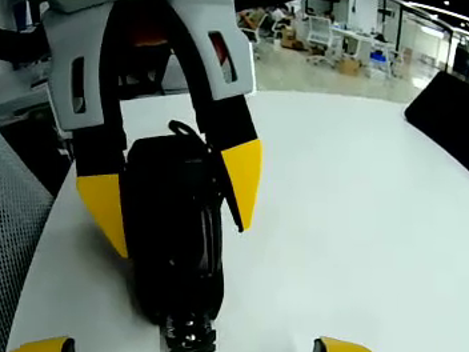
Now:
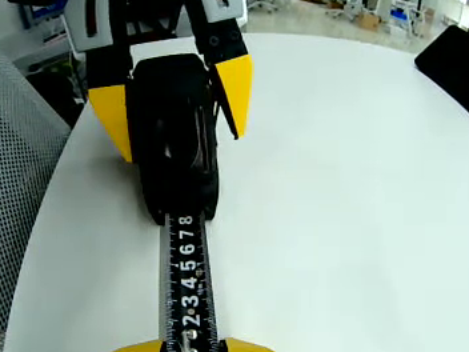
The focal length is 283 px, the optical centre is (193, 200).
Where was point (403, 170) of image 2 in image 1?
[403, 238]
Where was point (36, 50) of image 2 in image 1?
[22, 94]
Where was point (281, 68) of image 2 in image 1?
[274, 131]
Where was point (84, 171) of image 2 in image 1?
[70, 249]
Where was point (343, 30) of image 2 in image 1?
[324, 76]
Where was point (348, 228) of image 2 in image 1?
[353, 311]
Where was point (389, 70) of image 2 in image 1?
[379, 124]
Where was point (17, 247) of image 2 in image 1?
[1, 324]
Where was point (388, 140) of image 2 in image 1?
[386, 206]
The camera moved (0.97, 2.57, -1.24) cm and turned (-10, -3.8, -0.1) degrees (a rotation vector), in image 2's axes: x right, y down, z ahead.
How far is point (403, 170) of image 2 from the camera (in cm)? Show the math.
In image 1: (403, 238)
Lens distortion: too large to triangulate
Depth by eye ≈ 18.9 cm
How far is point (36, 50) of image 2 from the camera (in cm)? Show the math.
In image 1: (22, 94)
Lens distortion: too large to triangulate
Depth by eye ≈ 88.5 cm
